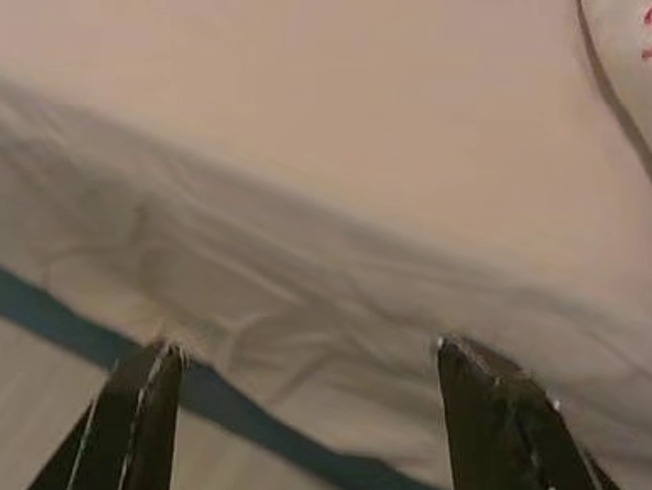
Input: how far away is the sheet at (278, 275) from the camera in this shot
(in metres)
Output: 0.46 m
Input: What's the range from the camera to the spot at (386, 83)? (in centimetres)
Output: 47 cm
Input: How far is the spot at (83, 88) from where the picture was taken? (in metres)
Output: 0.50 m
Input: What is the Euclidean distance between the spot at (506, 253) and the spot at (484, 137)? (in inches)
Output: 3 in
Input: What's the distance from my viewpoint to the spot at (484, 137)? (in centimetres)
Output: 42 cm
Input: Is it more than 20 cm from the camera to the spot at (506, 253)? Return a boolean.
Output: True
